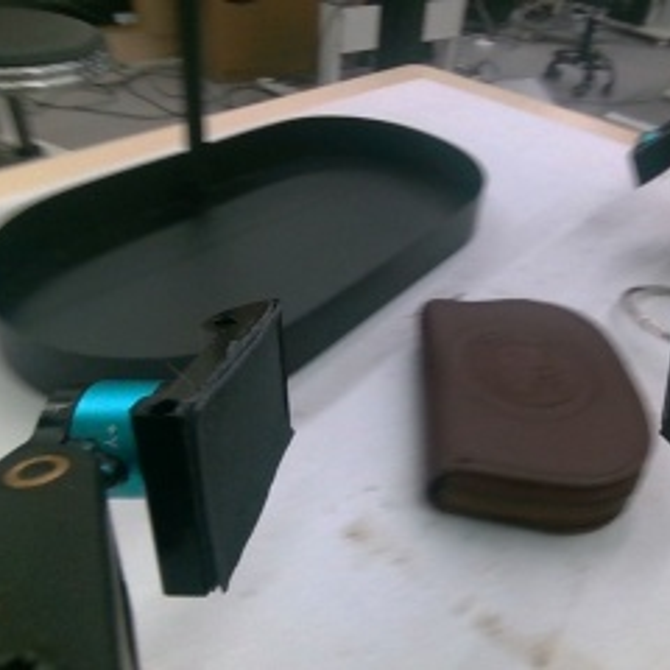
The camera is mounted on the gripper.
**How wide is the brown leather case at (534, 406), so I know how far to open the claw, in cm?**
8.2 cm.

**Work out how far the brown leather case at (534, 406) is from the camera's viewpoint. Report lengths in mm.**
228 mm.

